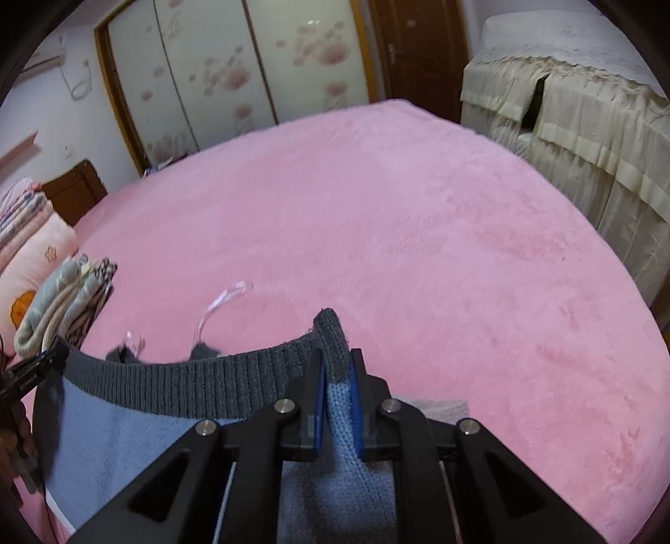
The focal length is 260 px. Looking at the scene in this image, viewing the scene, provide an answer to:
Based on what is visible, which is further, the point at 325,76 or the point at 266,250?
the point at 325,76

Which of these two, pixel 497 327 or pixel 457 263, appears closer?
pixel 497 327

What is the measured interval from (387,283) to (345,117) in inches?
34.04

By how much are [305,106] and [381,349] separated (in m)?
1.929

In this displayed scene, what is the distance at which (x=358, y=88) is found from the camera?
4.631ft

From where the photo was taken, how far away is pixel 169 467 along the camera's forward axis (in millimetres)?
46

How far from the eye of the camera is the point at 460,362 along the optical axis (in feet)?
0.500

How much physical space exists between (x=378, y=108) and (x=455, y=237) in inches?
37.14

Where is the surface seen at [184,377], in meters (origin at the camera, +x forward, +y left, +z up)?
(0.161, 0.115, -0.067)

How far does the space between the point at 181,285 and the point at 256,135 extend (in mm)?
999

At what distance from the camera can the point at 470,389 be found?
0.138 m

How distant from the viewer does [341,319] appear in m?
0.196

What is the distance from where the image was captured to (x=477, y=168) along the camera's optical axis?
1.051ft

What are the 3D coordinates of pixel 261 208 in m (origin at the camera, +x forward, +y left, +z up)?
(0.368, 0.115, 0.123)

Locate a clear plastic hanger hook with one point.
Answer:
(219, 301)

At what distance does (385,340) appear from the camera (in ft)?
0.580

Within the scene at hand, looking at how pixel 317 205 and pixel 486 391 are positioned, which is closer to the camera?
pixel 486 391

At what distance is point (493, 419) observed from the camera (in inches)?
4.74
